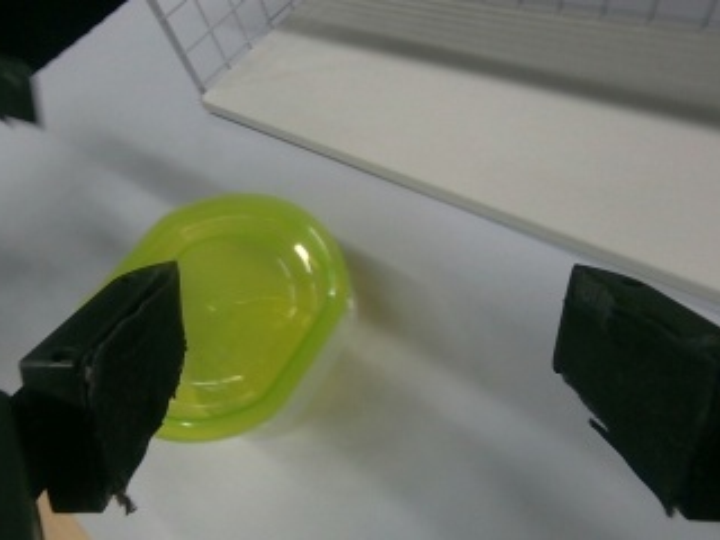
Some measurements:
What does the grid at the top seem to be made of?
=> It seems to be made of metal wire.
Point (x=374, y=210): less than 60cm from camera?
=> yep
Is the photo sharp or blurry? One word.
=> Blurry
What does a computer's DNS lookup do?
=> Turns domain names into IP addresses
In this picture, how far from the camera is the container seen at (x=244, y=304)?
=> Approximately 18.9cm.
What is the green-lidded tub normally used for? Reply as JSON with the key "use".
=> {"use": "storing food"}
